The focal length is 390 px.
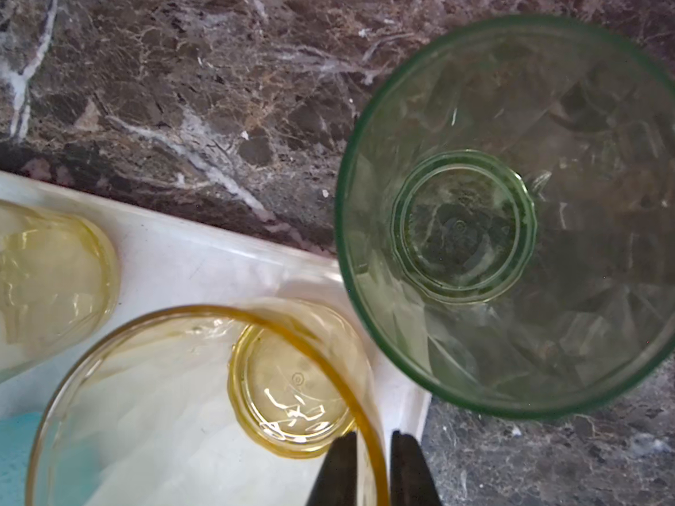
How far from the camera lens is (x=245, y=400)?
18.0 cm

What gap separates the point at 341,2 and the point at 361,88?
0.128 feet

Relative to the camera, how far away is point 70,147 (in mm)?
200

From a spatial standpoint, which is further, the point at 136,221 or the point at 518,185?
the point at 136,221

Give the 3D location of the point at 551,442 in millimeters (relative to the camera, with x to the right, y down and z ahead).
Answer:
(96, 79, 169)

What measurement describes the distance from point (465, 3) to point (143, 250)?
7.21 inches

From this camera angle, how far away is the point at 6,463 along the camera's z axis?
164 mm

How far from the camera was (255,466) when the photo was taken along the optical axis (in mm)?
179

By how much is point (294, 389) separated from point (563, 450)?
123 mm

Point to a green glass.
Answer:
(528, 218)

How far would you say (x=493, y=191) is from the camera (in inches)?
6.61

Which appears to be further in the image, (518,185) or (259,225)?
(259,225)

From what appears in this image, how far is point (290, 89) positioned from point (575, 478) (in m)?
0.209

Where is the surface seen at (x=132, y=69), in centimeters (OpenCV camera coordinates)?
(-9.8, -8.4, 19.3)

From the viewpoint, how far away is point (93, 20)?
0.642 feet

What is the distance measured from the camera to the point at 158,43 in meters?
0.191

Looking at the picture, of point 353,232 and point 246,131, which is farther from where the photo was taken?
point 246,131

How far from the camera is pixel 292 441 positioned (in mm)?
179
